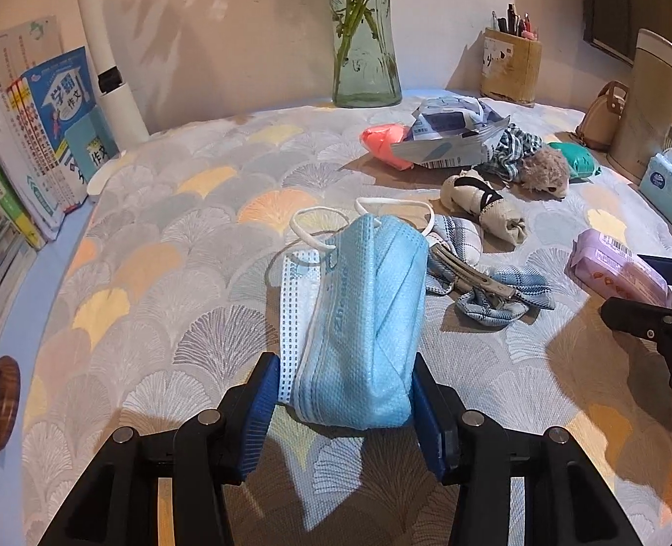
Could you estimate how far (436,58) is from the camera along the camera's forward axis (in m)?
0.361

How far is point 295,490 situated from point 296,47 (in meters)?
0.458

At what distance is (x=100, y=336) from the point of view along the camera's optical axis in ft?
0.463

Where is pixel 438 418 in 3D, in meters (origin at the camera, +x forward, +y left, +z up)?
(0.074, -0.029, -0.040)

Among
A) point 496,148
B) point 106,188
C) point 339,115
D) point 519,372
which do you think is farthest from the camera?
point 339,115

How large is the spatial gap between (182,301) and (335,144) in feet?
0.620

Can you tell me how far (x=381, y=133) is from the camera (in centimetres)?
19.9

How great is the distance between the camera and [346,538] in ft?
0.254

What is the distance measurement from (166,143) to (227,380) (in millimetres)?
294

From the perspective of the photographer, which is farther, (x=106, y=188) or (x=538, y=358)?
(x=106, y=188)

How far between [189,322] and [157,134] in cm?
33.3

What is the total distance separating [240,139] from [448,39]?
34.9 cm

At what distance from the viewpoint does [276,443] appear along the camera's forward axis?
0.342 ft

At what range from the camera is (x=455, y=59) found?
36.2 cm

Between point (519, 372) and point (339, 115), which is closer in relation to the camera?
point (519, 372)

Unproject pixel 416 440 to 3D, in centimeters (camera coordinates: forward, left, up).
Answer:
(10.1, -3.1, -6.4)

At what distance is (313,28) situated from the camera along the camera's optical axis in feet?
1.017

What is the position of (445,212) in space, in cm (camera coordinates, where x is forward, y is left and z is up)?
(18.4, -7.1, 3.9)

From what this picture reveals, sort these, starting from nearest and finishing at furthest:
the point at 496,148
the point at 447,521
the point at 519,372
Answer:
the point at 447,521 → the point at 519,372 → the point at 496,148

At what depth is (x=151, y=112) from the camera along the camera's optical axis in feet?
1.133

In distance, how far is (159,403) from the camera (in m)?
0.115

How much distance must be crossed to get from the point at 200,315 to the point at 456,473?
0.138m

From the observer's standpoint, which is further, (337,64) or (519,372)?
(337,64)
